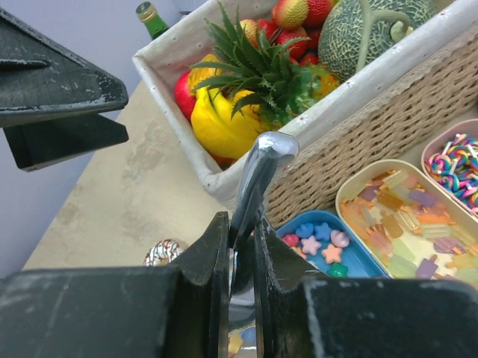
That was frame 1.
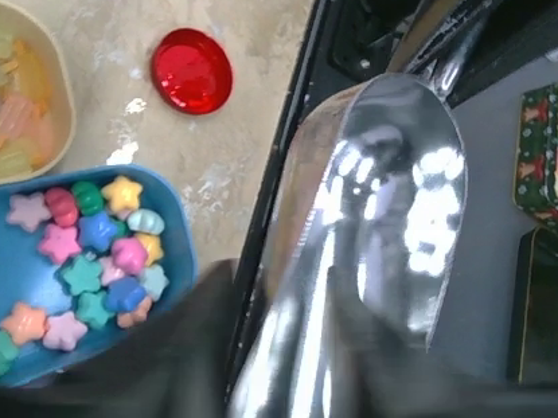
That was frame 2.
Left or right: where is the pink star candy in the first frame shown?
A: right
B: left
A
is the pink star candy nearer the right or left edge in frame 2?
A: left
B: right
A
